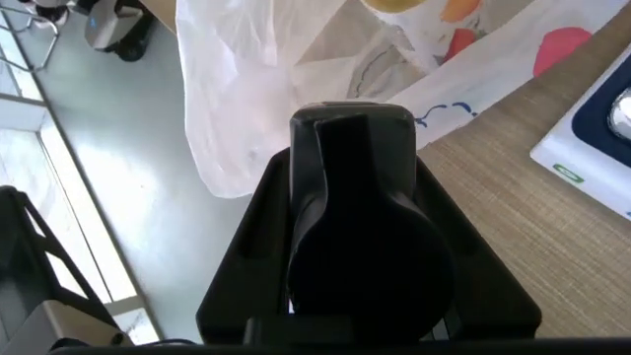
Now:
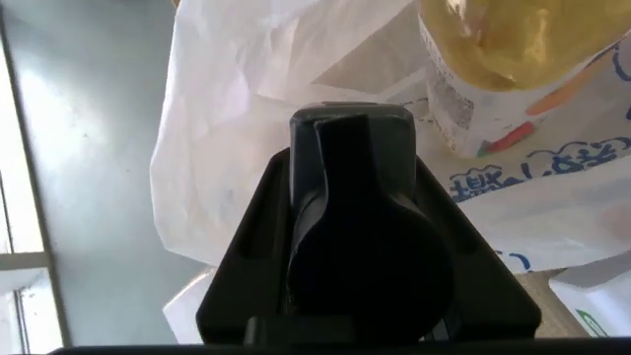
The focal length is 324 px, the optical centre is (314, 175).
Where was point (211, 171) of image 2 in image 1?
[245, 142]
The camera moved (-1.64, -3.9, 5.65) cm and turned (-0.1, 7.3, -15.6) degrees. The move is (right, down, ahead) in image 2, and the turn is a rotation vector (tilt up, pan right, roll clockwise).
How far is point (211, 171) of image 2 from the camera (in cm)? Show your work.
In image 1: (245, 142)
Lens distortion: small
Without the rotation = (245, 142) rotated by (0.1, -7.3, 15.6) degrees = (213, 117)
Shift in y = 117 − 171 = -54 px
Pixels from centre = 117 − 175 = -58 px
Depth = (focal length × move down − pixels from centre × move ahead) / shift = (324 × (-3.9) − (-58) × 5.65) / (-54) = (-1263.6 − (-327.7)) / (-54) = -935.9 / (-54) = 17.3 cm
